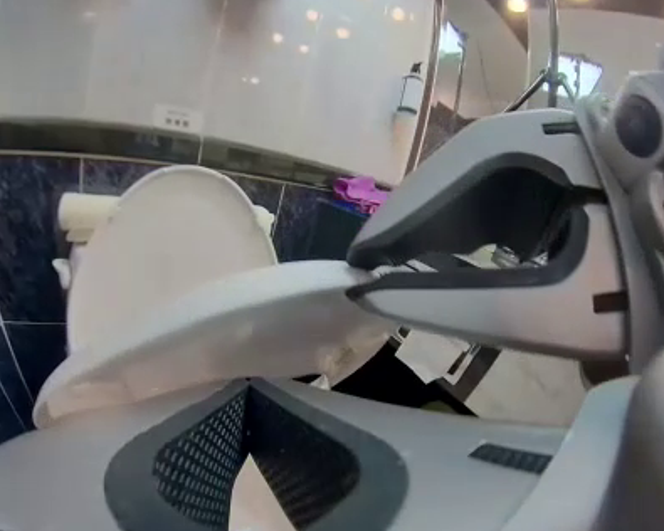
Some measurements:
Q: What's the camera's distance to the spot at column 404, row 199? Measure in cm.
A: About 10.9 centimeters.
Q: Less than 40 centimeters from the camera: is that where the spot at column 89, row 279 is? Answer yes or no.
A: Yes.
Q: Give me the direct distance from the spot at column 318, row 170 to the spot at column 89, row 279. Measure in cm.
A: About 58.3 centimeters.
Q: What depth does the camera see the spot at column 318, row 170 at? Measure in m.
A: About 0.662 meters.
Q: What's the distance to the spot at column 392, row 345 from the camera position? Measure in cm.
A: About 55.5 centimeters.
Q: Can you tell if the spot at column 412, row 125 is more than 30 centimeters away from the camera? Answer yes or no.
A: Yes.
